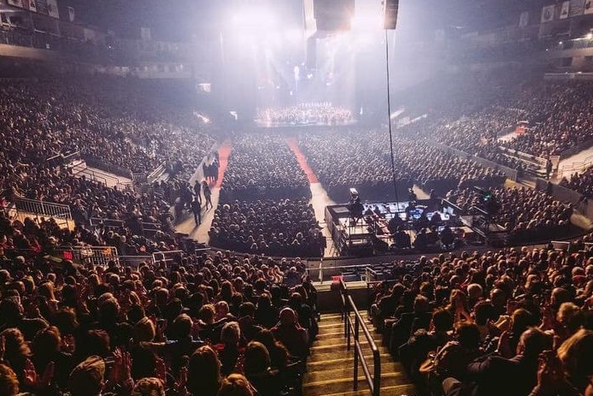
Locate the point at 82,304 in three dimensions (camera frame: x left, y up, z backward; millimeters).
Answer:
(2820, -1425, -6034)

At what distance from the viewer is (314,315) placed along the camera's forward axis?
23.2ft

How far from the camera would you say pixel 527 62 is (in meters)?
37.9

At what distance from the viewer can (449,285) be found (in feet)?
23.2

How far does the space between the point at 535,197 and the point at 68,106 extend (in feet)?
87.8

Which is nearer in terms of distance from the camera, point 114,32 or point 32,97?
point 32,97

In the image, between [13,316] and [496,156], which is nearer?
[13,316]

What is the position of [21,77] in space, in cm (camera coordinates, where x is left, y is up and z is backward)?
(1693, 742, -2903)

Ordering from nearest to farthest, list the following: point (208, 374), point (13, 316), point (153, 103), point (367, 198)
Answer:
point (208, 374), point (13, 316), point (367, 198), point (153, 103)

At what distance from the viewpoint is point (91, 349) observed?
13.7ft

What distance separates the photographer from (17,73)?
28777mm

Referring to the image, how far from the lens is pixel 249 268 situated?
1049 cm

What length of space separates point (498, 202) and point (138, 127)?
26.0m

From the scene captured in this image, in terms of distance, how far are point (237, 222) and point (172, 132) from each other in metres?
23.2

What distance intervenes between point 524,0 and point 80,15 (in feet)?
122

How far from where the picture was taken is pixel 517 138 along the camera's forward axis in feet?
94.3

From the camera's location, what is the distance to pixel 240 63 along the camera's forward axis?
2007 inches

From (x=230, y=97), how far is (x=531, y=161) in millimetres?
34819

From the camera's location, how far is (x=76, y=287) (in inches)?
243

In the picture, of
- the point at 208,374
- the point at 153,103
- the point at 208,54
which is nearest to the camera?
the point at 208,374

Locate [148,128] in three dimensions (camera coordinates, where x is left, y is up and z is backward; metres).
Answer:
(11.00, 5.14, -34.33)

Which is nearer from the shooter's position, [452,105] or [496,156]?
[496,156]

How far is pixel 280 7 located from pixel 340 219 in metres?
30.8
